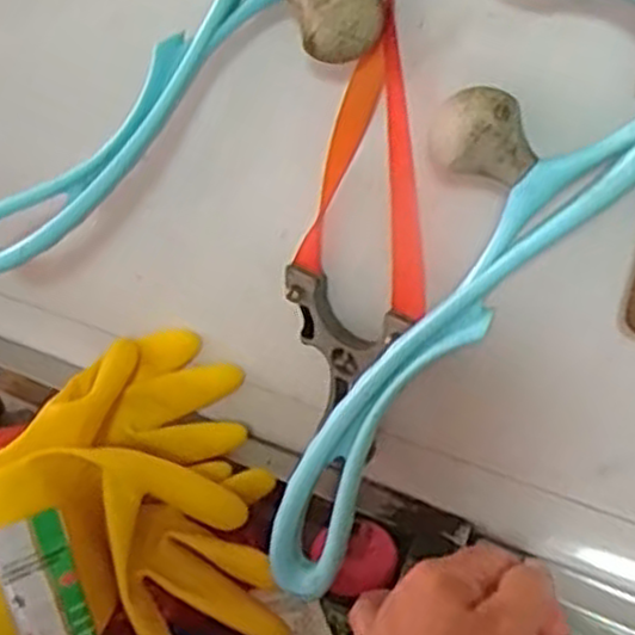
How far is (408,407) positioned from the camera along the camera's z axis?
1.562ft

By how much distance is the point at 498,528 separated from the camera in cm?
51.1

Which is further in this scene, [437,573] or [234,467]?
[234,467]

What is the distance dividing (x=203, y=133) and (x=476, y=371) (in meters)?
0.190

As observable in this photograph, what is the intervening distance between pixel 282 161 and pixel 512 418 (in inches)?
7.23

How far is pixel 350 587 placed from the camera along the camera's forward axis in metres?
0.469

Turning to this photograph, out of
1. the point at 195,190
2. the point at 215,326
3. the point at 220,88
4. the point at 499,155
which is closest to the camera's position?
the point at 499,155

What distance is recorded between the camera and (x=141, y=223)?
0.498 m

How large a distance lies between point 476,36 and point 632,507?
9.67 inches

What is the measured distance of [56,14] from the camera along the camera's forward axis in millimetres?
841

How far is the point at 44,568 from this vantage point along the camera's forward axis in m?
0.442

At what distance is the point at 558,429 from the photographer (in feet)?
1.495

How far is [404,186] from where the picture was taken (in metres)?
0.401

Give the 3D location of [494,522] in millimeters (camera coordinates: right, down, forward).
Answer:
(96, 111, 510)

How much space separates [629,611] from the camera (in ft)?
1.655

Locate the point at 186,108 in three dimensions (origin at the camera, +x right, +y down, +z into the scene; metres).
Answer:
(-0.069, -0.112, 0.440)

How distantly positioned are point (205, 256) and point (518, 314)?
187 mm

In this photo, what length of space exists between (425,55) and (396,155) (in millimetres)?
47

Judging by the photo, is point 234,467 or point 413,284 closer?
point 413,284

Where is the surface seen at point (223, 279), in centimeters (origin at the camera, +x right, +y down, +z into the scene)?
(-5.8, -2.4, 52.5)

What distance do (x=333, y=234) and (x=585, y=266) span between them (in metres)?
0.121

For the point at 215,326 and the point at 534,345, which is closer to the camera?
the point at 534,345

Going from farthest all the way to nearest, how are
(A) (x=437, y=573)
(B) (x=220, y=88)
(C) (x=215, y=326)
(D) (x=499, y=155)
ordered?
(C) (x=215, y=326) → (B) (x=220, y=88) → (A) (x=437, y=573) → (D) (x=499, y=155)
